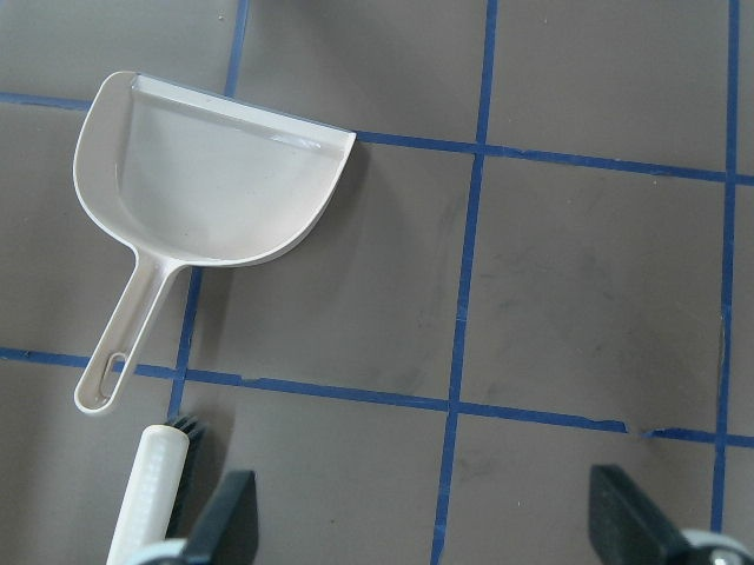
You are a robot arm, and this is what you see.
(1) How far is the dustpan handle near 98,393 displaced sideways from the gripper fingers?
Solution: 24.0 cm to the left
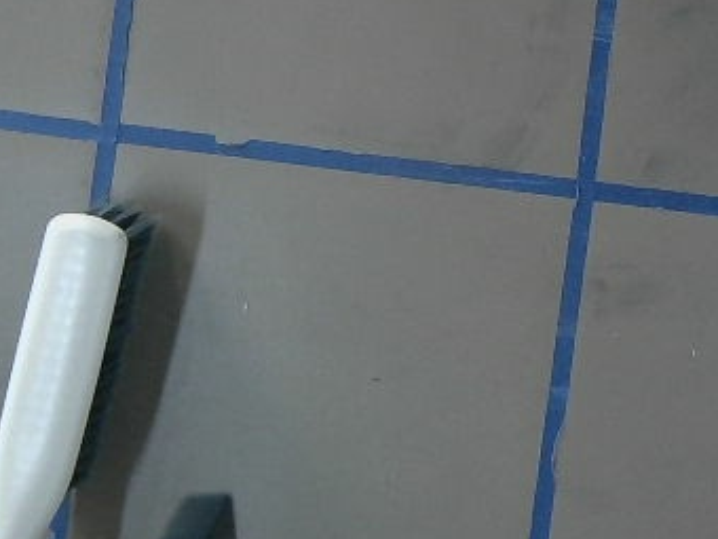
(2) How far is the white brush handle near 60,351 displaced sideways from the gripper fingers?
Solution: 19.3 cm to the left
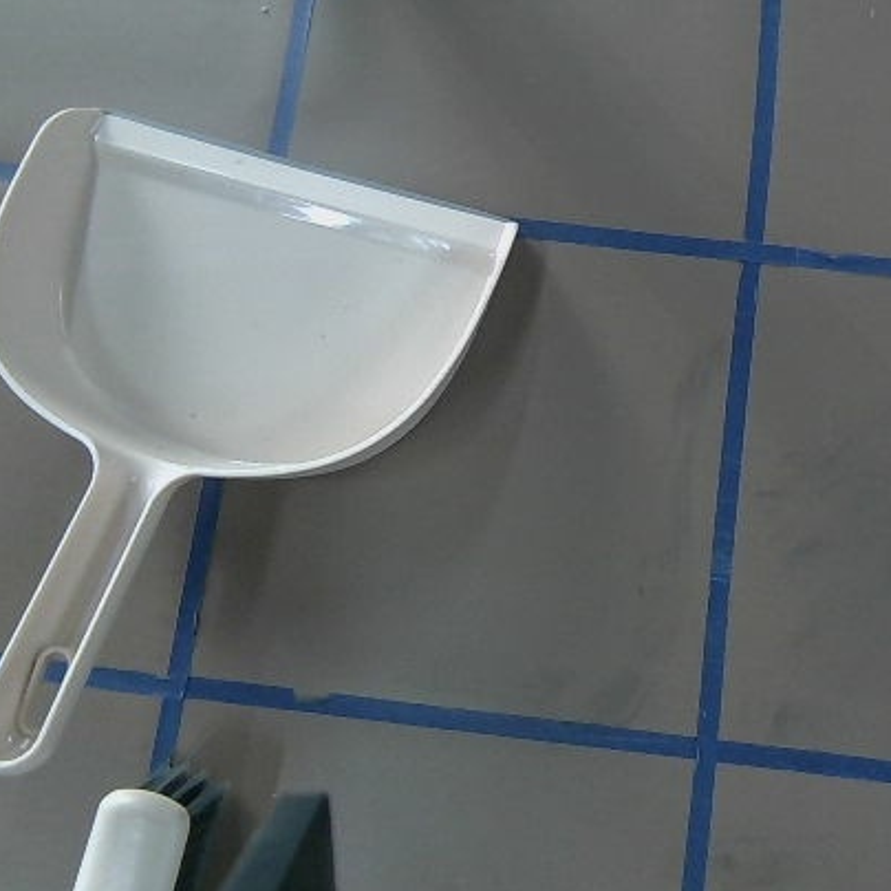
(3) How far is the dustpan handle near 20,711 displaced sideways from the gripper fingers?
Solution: 22.6 cm to the left
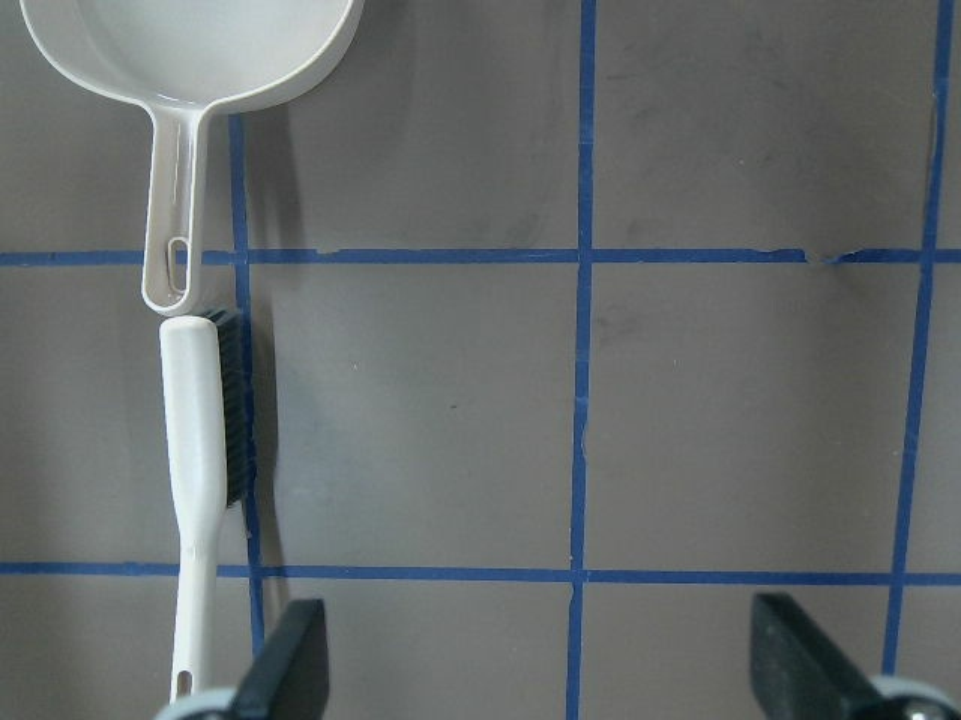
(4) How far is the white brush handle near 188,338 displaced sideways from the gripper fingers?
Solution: 20.4 cm to the left
